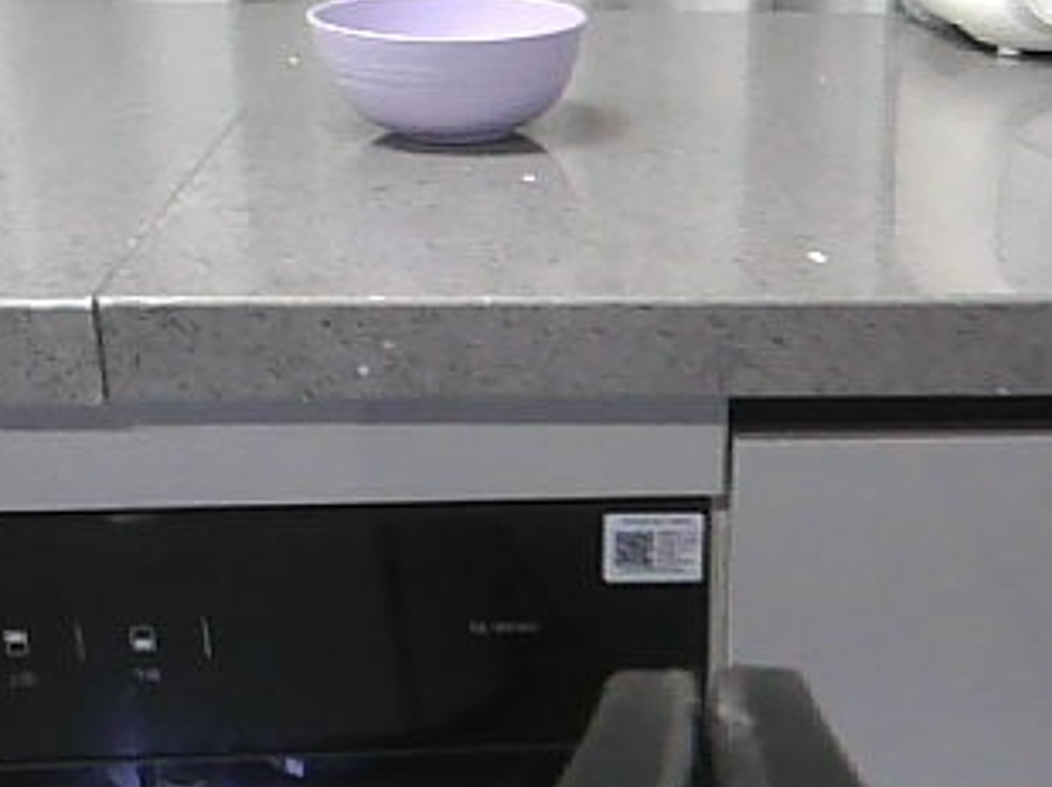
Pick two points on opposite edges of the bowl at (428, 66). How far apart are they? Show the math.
Real size: about 11.5 cm
Opposite edges: (325, 66), (570, 66)
Size in pixels = 570 - 325 = 245 px
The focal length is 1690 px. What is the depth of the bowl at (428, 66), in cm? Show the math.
Distance = focal length * real size / size in pixels = 1690 * 11.5 / 245 = 79.3 cm
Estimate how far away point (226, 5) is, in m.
1.19
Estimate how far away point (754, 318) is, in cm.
62.2
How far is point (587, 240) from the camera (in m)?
0.68
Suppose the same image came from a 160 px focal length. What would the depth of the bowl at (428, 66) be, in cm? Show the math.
Distance = focal length * real size / size in pixels = 160 * 11.5 / 245 = 7.5 cm
